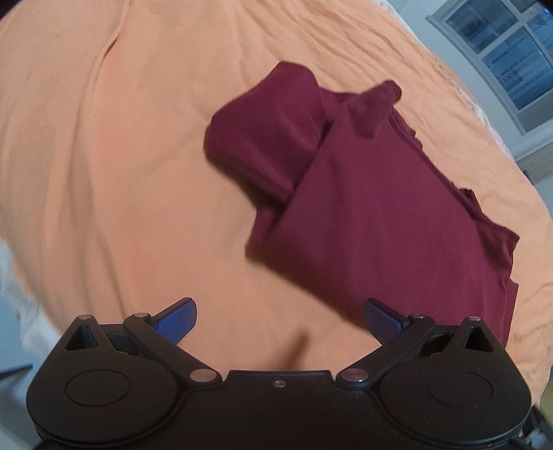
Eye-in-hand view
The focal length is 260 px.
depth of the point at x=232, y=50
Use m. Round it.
Maybe 0.26 metres.

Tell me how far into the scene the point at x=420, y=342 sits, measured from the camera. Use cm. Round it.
The camera is 8 centimetres from the point at x=420, y=342.

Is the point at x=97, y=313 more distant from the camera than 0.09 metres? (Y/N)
Y

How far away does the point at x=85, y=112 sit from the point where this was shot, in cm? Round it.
That's 16 centimetres.

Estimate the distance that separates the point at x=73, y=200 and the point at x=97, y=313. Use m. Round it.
0.09 metres

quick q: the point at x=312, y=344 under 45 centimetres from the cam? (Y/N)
Y

